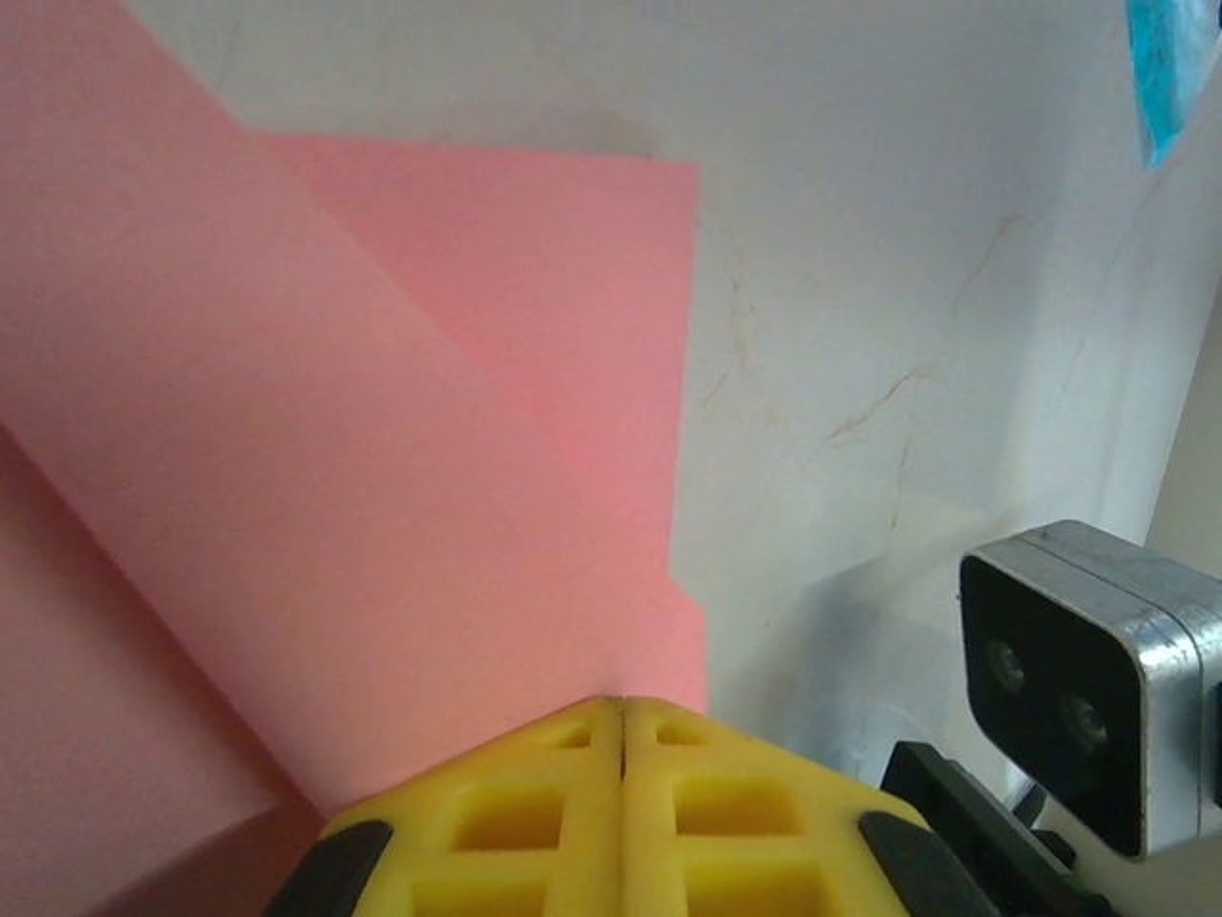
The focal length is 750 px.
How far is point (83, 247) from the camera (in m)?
0.05
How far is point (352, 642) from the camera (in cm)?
6.6
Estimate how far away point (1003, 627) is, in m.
0.14
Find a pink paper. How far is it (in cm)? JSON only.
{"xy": [354, 533], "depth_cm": 6.4}
